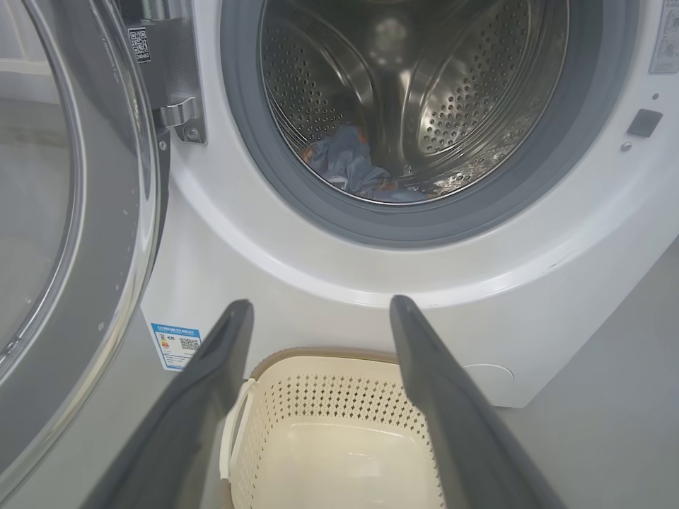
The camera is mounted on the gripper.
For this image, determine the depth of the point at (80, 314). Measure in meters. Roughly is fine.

0.19 m

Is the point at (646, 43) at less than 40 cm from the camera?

yes

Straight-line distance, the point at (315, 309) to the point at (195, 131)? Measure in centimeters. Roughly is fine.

23 cm

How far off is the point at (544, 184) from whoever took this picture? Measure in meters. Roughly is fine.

0.32 m

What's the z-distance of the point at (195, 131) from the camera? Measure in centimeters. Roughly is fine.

30 cm

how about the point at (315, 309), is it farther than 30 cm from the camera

yes

